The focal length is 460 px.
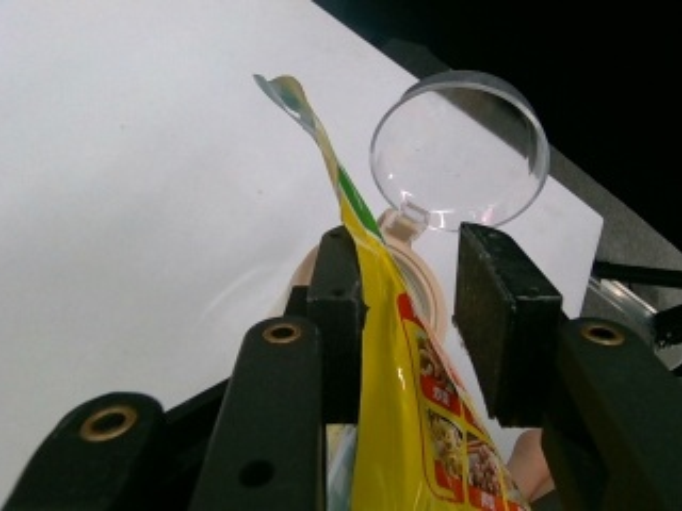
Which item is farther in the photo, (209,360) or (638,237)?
(638,237)

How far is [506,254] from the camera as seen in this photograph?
3.64 inches

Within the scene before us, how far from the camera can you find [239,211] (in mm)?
328

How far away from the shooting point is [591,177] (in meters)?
1.261

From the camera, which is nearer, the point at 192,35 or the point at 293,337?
the point at 293,337

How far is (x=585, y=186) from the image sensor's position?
4.662ft

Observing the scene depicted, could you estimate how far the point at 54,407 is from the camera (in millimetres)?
245

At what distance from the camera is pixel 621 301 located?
4.562ft

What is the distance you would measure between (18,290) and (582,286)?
42.2cm

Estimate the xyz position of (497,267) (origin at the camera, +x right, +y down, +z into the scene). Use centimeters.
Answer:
(3.0, 0.2, 8.7)

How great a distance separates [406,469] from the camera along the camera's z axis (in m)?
0.080

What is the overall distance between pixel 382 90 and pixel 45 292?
31.4 cm

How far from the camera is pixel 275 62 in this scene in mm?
398

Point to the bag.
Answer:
(416, 392)

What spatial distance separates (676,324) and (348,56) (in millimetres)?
1368

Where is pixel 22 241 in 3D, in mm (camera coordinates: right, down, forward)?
(-182, -8, 274)

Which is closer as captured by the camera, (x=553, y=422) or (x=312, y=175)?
(x=553, y=422)

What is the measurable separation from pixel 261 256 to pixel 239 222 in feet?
0.094
